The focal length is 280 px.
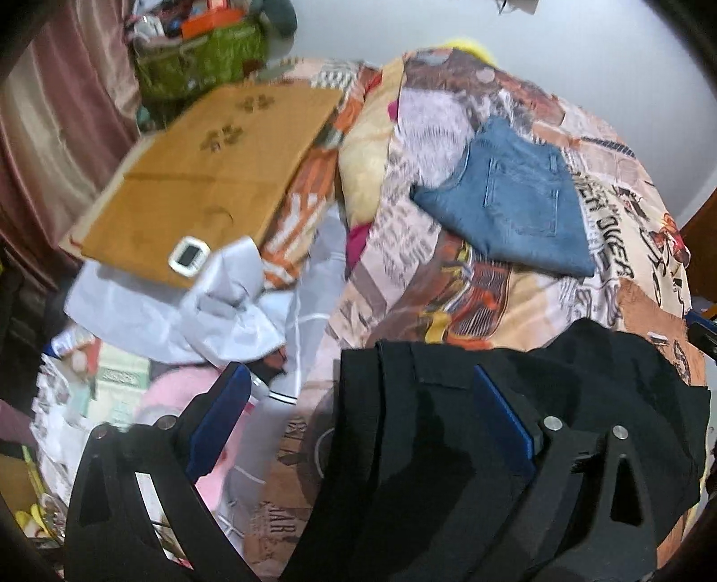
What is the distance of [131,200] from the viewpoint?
307 mm

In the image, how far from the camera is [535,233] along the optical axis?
29.0cm

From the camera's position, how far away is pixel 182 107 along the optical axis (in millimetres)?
977

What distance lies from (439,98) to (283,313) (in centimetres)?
46.4

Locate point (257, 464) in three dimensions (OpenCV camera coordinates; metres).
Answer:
(-0.084, 0.147, 0.183)

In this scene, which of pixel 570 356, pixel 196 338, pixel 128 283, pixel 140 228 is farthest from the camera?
pixel 128 283

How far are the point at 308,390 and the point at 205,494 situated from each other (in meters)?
0.20

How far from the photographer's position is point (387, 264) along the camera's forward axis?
0.739ft

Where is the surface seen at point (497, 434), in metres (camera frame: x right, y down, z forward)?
(0.047, 0.050, 0.076)

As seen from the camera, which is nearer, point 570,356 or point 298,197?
point 570,356

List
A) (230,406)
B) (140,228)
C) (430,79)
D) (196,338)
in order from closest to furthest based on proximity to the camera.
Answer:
1. (230,406)
2. (196,338)
3. (140,228)
4. (430,79)

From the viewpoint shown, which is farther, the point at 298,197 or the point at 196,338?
the point at 298,197

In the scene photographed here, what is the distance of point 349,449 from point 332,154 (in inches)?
18.08

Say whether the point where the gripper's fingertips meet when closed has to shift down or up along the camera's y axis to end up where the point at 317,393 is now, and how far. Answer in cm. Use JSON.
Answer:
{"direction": "down", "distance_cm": 4.3}

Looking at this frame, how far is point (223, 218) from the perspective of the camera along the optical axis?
0.30m

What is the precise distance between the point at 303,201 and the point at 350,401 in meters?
0.30

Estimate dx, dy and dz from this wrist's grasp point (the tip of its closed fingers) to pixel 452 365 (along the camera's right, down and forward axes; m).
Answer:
(0.063, 0.016, 0.042)

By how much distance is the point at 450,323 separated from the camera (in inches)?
9.24

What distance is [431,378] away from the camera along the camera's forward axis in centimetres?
16.3

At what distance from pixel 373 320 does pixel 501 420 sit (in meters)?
0.16

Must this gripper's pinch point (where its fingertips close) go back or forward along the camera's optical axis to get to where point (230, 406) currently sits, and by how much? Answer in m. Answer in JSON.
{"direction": "back", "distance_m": 0.047}

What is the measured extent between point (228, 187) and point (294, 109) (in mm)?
235

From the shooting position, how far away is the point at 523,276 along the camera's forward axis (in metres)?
0.29

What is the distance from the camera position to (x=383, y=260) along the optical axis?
0.22 m

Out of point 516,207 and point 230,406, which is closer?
point 230,406

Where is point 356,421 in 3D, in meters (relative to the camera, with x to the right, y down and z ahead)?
(-0.002, 0.077, 0.147)

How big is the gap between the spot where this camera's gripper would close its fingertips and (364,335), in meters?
0.09
